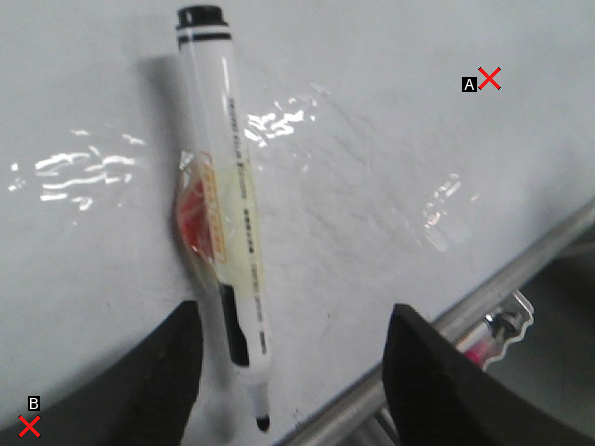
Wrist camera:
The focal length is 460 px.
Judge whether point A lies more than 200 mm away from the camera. Yes.
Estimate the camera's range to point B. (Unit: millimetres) The camera is 64 mm from point B.
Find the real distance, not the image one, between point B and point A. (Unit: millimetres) Roughly 287 mm in a straight line.
